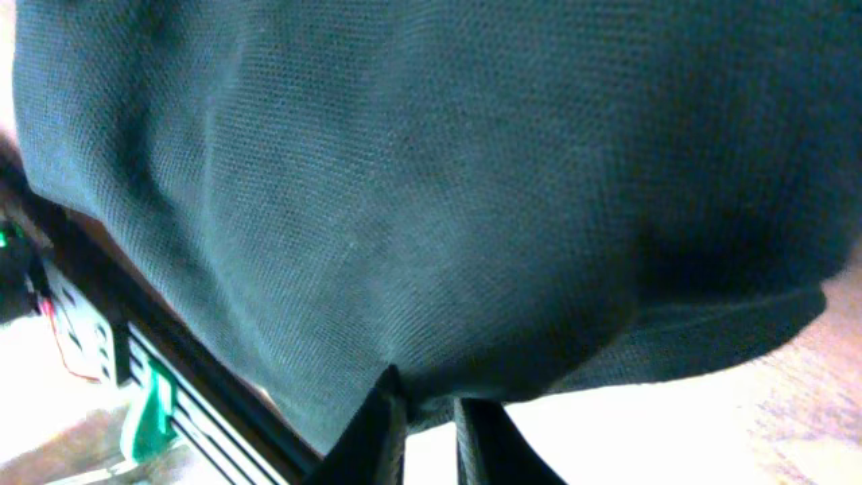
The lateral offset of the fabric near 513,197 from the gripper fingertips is 1.4 cm right.
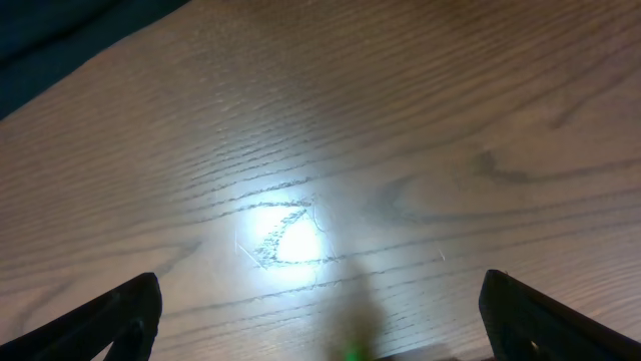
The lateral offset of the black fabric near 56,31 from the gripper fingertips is 15.4 cm left.
